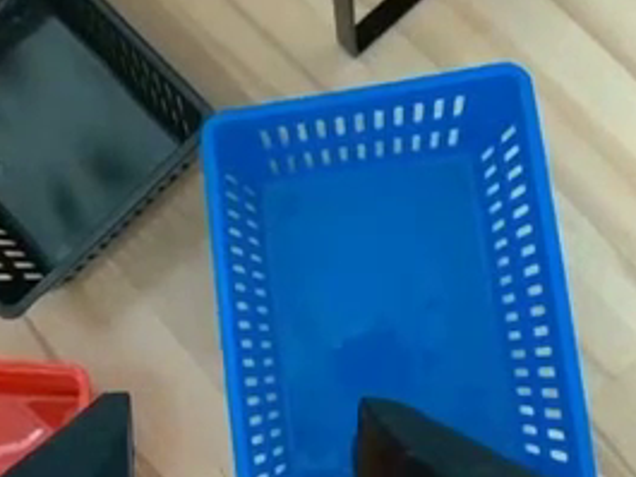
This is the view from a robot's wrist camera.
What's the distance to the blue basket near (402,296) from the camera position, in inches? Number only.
13.1
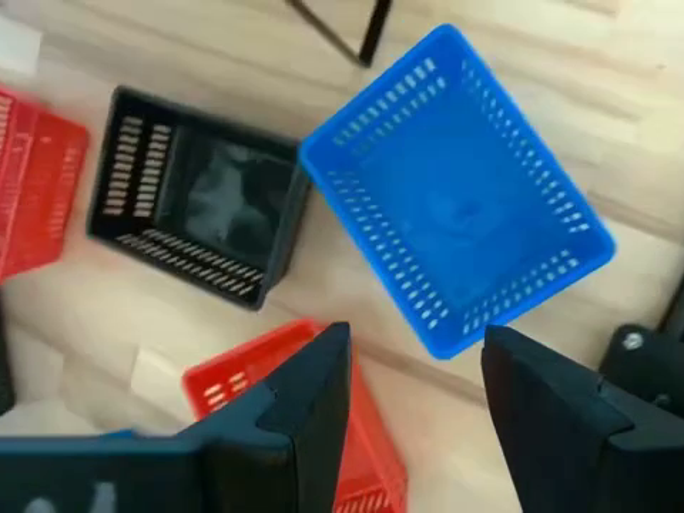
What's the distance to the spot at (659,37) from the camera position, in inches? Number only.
10.4
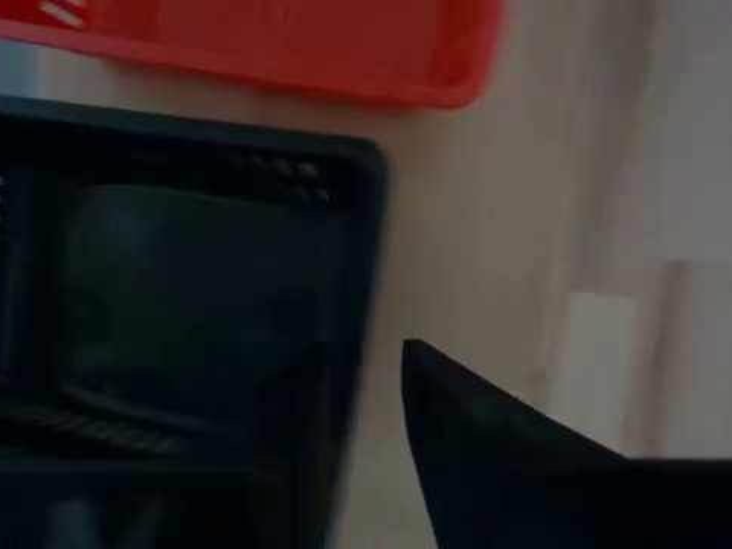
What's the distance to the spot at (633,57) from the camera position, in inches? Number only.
11.6
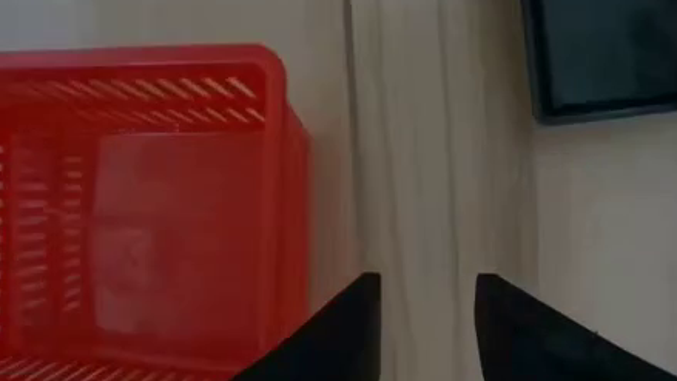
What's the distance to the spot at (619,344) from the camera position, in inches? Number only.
10.7
